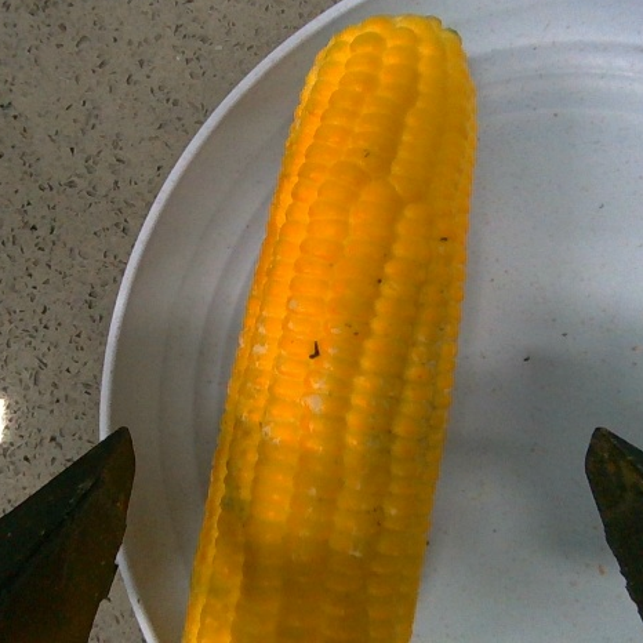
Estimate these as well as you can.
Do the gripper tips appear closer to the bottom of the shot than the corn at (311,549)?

No.

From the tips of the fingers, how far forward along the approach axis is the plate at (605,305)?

Looks like 4.4 centimeters.

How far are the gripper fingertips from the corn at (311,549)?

About 2.0 centimeters straight-line.

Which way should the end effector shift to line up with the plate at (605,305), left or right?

Right!

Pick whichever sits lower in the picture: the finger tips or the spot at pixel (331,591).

In the picture, the spot at pixel (331,591) appears lower than the finger tips.

